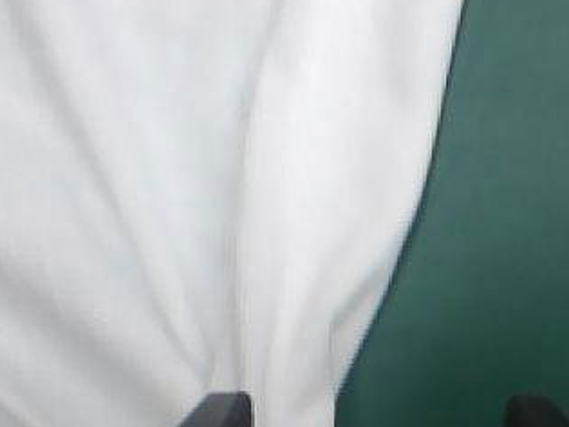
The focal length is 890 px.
1. Quick sanity check: point column 436, row 111 more than 50 centimetres out from the camera? (yes/no)
no
2. Is point column 109, row 337 less than 10 centimetres from the camera? (yes/no)
no
3. Camera distance of point column 89, row 306?
I'd estimate 21.6 centimetres.
4. Along the viewing direction, how far away is point column 555, row 236?
Somewhere near 18.8 centimetres.
5. How far is point column 555, row 236 away from point column 436, row 111?
Looks like 3.8 centimetres.
6. Depth reading at point column 141, row 122?
Approximately 21.6 centimetres.
7. how far away is point column 0, row 321 from the camera in this shot
That's 22.6 centimetres.
